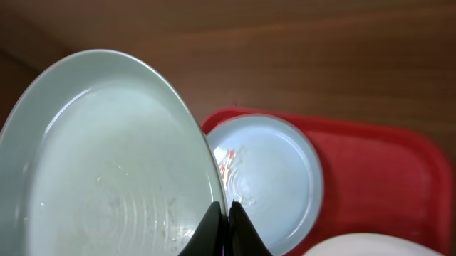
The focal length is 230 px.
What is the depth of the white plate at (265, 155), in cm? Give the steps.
Physical span ≈ 17.8 cm
Edges: (225, 122), (313, 223)
Span in the image = √((313 - 225)² + (223 - 122)²) = 134 px
Depth = focal length · physical span / span in the image = 230 · 17.8 / 134 = 30.6 cm
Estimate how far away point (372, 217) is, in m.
0.24
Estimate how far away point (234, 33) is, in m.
0.44
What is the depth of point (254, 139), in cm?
33.2
